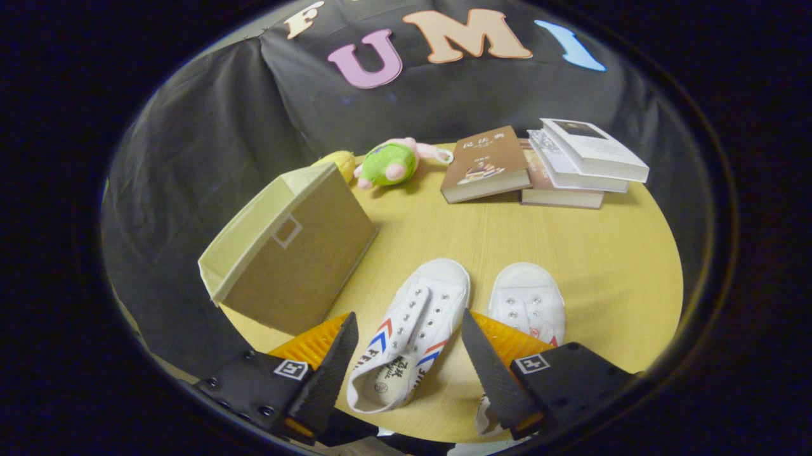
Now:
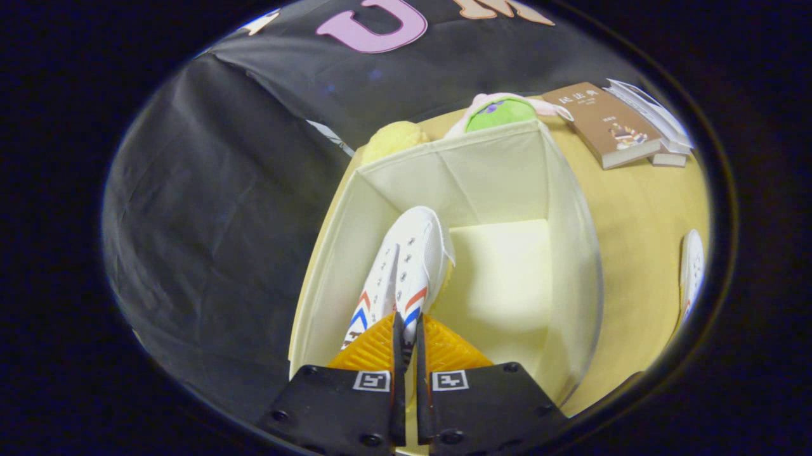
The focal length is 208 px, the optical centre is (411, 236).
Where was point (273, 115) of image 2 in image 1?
[278, 120]
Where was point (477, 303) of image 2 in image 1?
hidden
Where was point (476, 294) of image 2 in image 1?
hidden
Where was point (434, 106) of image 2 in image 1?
hidden
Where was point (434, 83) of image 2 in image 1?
[394, 124]
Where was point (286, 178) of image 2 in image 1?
[267, 171]
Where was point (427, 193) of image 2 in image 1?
hidden
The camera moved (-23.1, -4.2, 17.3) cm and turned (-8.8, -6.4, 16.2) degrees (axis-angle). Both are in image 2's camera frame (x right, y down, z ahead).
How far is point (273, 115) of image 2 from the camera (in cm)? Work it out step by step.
Match in image 1: (278, 120)
Lens distortion: too large to triangulate
Depth by eye ≈ 52.5 cm
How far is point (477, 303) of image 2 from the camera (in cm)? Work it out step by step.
Match in image 1: hidden, so can't triangulate
Depth by eye ≈ 24.0 cm
